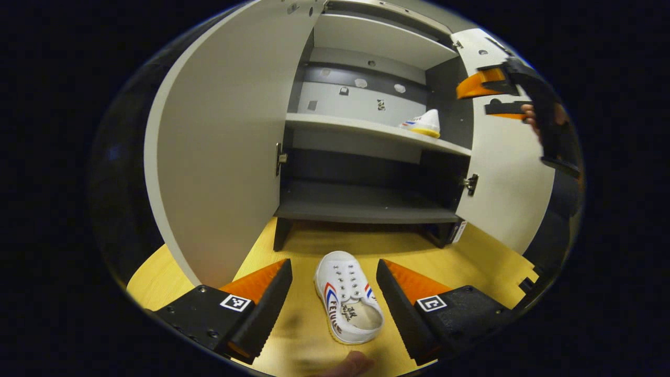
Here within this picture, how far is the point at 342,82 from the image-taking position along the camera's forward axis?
0.443 metres

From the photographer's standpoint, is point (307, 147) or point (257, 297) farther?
point (307, 147)

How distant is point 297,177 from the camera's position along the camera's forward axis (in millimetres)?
533

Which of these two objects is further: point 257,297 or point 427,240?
point 427,240

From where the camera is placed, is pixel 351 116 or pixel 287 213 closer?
pixel 287 213

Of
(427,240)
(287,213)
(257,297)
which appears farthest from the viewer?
(427,240)

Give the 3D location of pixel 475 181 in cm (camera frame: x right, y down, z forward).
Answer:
(32.9, -1.9, 28.7)

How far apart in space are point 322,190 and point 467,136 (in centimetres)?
43.4

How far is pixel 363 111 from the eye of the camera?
0.487 meters

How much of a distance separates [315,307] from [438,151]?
518 millimetres

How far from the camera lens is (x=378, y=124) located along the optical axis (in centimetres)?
28.1

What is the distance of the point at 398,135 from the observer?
302 mm

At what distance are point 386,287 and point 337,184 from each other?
1.401 ft

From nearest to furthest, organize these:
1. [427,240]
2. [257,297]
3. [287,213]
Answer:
1. [257,297]
2. [287,213]
3. [427,240]

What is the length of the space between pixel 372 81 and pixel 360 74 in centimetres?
5.2

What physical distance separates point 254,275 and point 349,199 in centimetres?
31.4

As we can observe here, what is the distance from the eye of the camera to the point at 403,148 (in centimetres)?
54.3

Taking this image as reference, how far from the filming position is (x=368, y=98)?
1.547 ft

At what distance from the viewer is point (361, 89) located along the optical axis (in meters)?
0.458

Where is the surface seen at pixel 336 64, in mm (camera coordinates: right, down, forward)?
(6, -476, 414)

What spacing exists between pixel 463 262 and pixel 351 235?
345mm

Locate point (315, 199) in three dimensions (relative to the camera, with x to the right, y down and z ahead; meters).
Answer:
(-0.043, 0.027, 0.371)

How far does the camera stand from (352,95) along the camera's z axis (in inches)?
18.25
